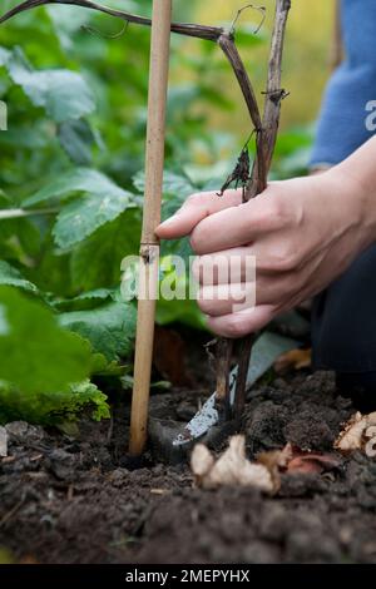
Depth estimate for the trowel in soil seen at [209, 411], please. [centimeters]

Maybe 107.8 centimeters.

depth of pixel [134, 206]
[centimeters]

127.0 centimeters or so.

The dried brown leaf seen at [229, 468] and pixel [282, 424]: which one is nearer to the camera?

The dried brown leaf seen at [229, 468] is closer.

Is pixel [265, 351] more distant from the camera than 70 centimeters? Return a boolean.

True

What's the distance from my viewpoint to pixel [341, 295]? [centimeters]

126.7 centimeters, roughly.

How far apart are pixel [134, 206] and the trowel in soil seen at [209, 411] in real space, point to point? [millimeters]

About 296 millimeters, straight-line.

